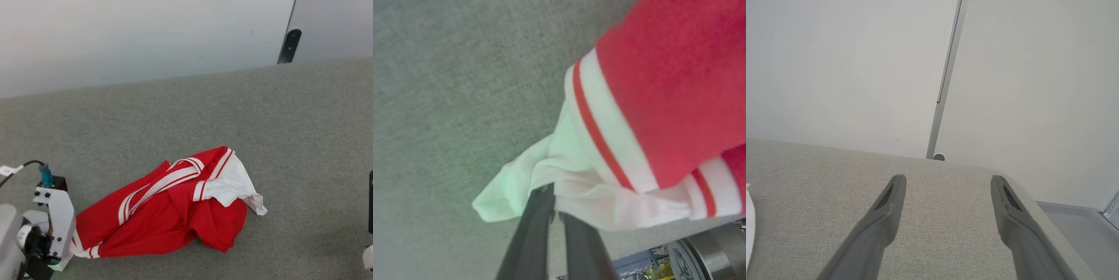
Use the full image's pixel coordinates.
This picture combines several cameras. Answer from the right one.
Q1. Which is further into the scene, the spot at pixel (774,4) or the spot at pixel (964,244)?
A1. The spot at pixel (774,4) is deeper.

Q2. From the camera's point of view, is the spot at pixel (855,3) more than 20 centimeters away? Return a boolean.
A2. true

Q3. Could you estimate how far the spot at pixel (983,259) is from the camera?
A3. Approximately 26.0 centimeters.

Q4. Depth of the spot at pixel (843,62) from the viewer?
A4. It's about 56.5 centimeters away.

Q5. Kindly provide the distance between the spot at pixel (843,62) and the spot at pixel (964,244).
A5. Roughly 52.0 centimeters in a straight line.

